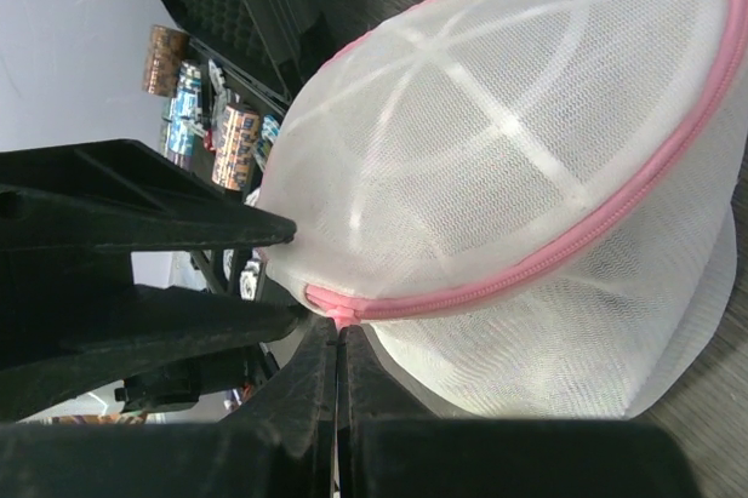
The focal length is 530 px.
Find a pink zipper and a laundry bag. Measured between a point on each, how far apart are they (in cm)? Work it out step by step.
Pink zipper: at (349, 309), depth ≈ 15.4 cm
Laundry bag: at (503, 167), depth ≈ 13.5 cm
Difference across the image ≈ 5.5 cm
Depth difference = 15.4 - 13.5 = 1.9 cm
Distance = √(difference across the image² + depth difference²) = √(5.5² + 1.9²) = 5.8 cm
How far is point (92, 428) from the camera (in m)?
0.035
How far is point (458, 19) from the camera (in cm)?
15.9
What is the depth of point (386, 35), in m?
0.179
